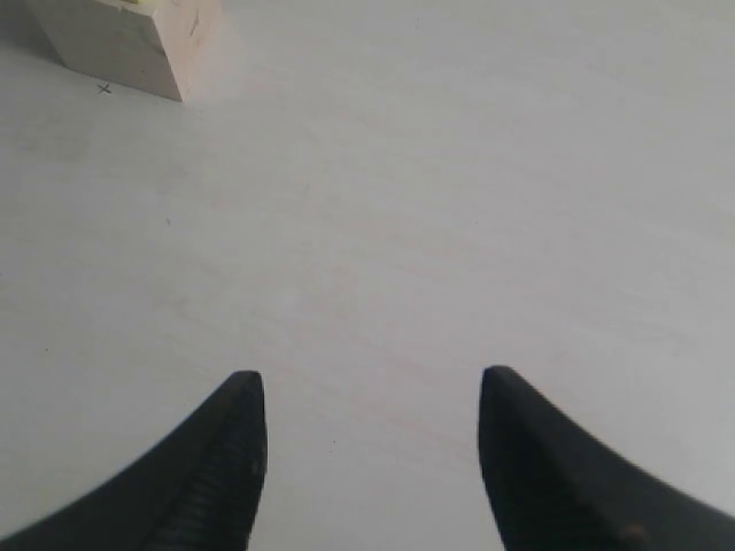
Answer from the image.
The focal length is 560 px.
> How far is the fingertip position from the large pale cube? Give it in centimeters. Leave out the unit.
29.3
